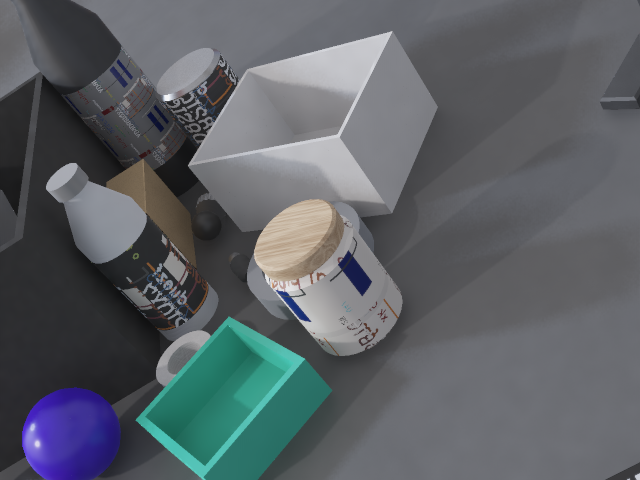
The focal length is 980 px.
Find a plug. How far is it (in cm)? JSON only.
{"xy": [239, 265], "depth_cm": 82.4}
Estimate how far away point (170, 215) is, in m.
0.904
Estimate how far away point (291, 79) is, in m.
0.900
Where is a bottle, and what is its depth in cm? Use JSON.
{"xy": [134, 254], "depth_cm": 77.0}
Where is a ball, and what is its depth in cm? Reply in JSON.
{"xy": [71, 435], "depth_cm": 71.4}
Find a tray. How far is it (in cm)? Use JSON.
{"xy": [229, 398], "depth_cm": 73.5}
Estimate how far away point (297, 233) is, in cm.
66.2
